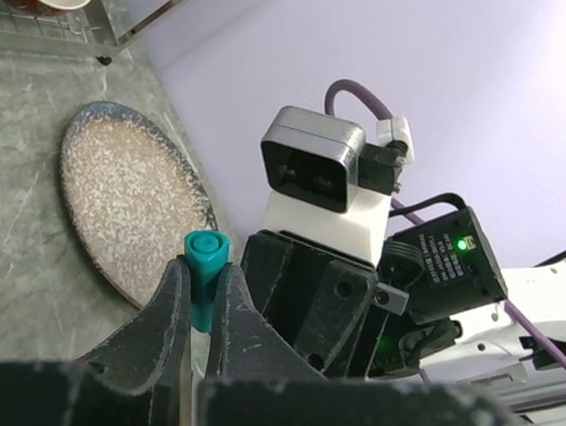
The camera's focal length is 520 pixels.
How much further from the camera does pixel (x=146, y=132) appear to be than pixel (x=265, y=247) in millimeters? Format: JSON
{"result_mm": 423}
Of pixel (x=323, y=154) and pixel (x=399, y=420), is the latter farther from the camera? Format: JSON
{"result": false}
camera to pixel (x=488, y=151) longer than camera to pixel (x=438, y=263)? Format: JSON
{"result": true}
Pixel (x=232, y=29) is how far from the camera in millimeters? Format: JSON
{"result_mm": 791}
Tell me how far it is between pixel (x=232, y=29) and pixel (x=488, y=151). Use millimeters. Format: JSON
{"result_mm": 416}
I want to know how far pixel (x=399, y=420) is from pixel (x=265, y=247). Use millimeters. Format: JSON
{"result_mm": 204}
